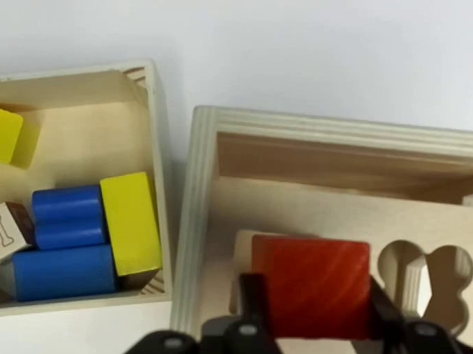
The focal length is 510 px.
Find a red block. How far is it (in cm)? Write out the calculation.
Location: (319, 275)
Edges: (265, 288), (370, 288)
Span in pixels = 370 - 265 = 105 px
Actual span ≈ 3.1 cm
Distance = focal length * actual span / span in pixels = 510 * 3.1 / 105 = 15.1 cm
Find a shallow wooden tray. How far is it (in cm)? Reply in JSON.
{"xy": [40, 77], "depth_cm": 27.8}
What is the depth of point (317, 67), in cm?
33.6
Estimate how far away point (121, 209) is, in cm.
30.5
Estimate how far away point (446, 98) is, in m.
0.34
